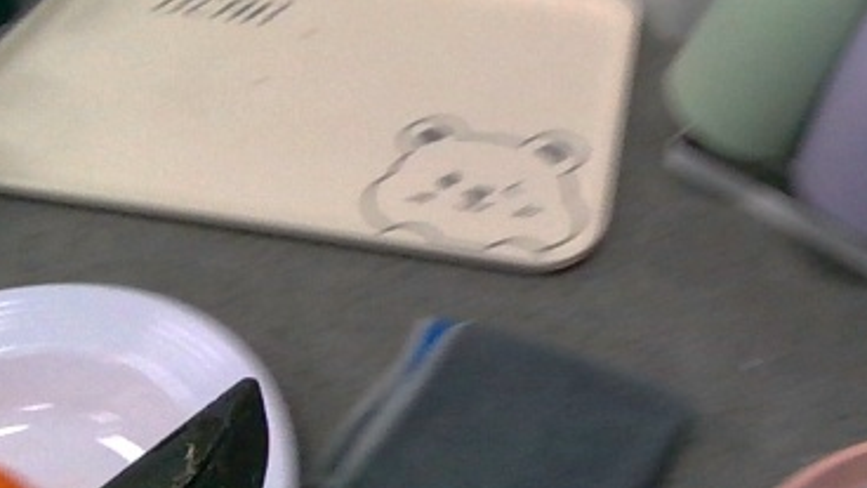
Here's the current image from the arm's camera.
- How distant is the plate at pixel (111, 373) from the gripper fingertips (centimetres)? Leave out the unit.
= 34.7
